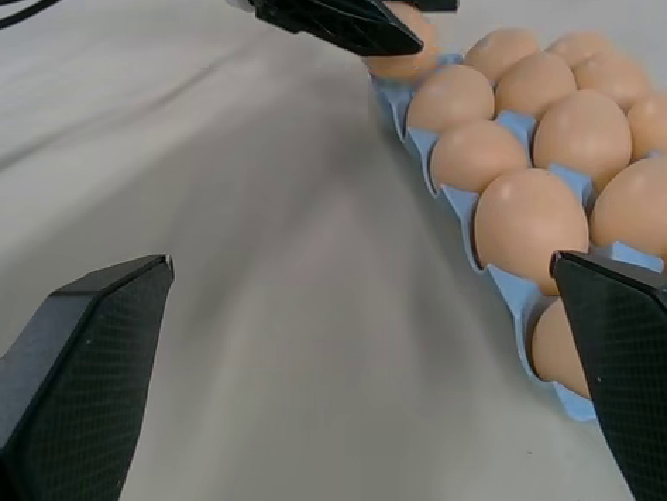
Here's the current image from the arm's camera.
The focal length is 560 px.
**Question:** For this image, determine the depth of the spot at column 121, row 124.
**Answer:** 32.9 centimetres

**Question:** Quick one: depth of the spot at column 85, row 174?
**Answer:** 29.2 centimetres

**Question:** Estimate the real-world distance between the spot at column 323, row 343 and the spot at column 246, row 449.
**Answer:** 4.8 centimetres

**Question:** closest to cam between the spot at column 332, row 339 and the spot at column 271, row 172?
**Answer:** the spot at column 332, row 339

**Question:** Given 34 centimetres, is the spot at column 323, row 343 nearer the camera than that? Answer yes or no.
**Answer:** yes

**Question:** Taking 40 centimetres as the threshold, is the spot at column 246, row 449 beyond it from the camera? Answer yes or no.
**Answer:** no

